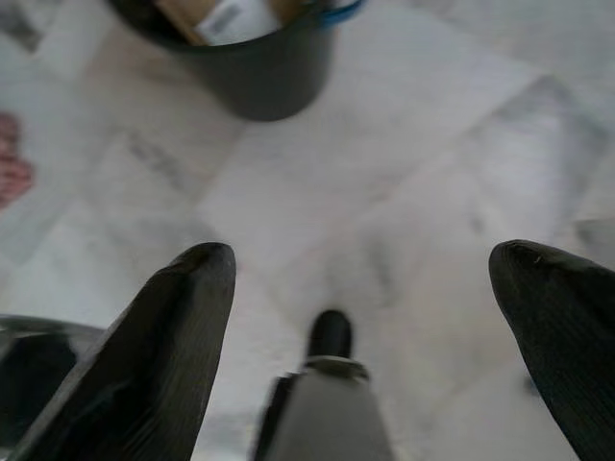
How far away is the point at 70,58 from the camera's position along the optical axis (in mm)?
792

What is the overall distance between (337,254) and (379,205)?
10.6cm

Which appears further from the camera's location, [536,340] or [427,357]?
[427,357]

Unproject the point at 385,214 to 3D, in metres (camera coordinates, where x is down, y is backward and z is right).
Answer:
(-0.024, -0.632, 0.128)

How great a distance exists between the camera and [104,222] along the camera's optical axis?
68.1 cm

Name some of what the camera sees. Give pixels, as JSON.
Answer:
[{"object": "bin", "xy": [249, 52]}]

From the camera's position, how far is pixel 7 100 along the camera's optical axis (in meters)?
0.78

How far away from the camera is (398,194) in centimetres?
63.2

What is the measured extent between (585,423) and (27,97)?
981 millimetres

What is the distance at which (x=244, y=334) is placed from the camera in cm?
64.1

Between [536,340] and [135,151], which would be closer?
[536,340]

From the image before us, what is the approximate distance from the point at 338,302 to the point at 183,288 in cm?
57.6

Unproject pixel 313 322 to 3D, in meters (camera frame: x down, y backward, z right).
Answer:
(0.151, -0.633, 0.011)

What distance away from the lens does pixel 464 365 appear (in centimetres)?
60.6

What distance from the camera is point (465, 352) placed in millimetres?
607

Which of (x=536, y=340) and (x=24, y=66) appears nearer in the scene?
(x=536, y=340)

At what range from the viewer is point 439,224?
2.049 ft

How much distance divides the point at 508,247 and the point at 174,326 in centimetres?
7.9
